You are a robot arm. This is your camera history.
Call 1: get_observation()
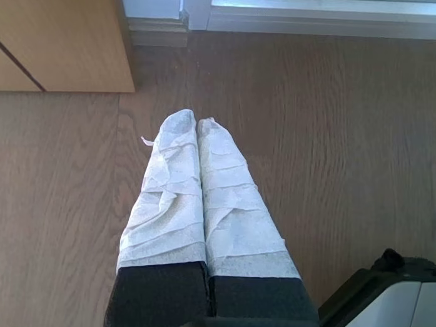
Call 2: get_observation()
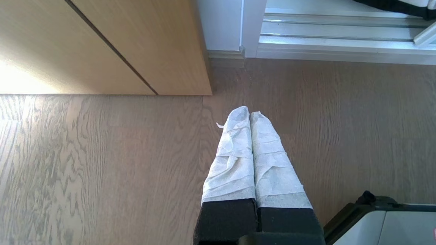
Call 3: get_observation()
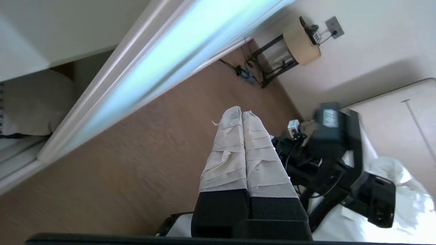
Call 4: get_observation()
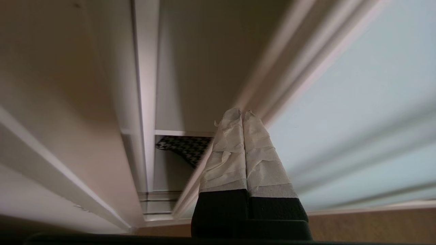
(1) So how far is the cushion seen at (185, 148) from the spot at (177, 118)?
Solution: Around 46.6 cm.
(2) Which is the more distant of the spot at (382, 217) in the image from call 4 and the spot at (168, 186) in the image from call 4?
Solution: Probably the spot at (382, 217) in the image from call 4.
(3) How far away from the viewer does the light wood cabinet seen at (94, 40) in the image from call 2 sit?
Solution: It's roughly 44.3 cm from the lens.
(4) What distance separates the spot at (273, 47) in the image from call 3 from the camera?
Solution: The depth is 246.0 cm.
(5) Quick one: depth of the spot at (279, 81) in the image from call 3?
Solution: 272.5 cm.
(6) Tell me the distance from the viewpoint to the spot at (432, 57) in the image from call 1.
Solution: The camera is 82.4 cm from the spot at (432, 57) in the image from call 1.
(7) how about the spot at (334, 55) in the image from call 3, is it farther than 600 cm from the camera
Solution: no
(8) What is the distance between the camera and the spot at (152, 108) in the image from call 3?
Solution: The camera is 125.0 cm from the spot at (152, 108) in the image from call 3.
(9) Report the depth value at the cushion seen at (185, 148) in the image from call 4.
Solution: Approximately 85.0 cm.
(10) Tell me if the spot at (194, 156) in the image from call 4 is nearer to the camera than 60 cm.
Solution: no
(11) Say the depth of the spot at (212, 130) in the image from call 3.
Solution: It's 155.5 cm away.
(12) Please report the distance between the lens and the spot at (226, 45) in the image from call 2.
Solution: Its depth is about 68.2 cm.
